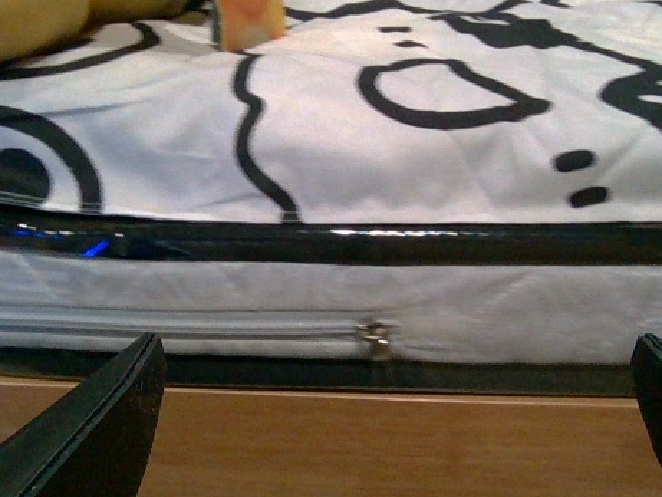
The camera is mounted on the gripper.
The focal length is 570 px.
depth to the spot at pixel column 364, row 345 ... 0.227 m.
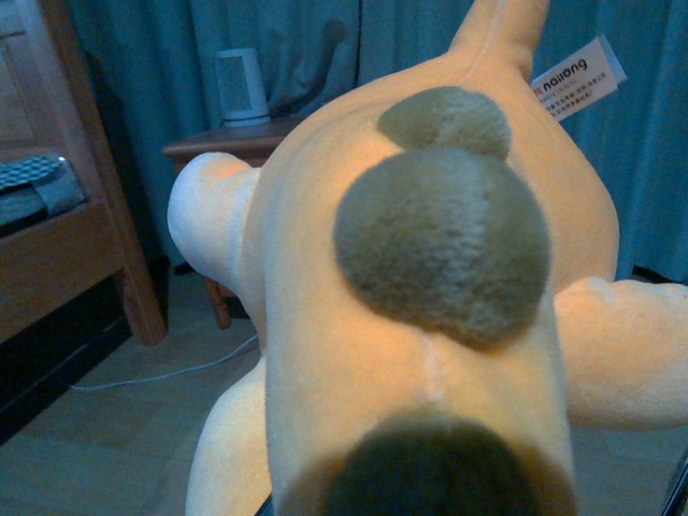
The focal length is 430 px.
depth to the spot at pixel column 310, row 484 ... 0.077 m.
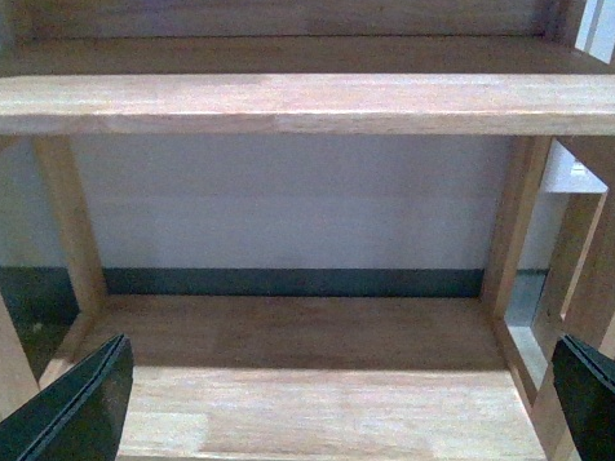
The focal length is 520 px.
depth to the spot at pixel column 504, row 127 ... 0.366 m.
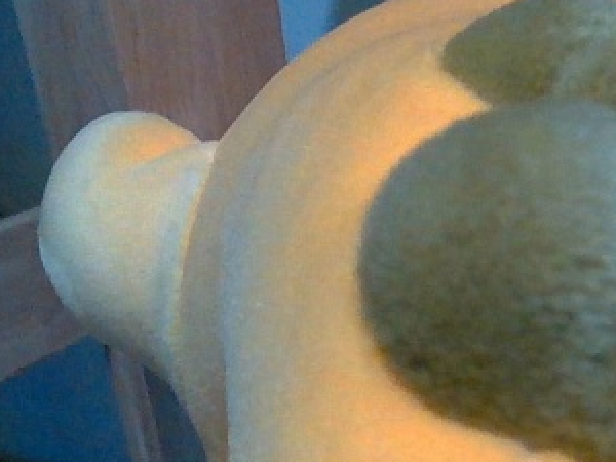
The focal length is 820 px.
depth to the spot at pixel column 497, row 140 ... 0.071 m.
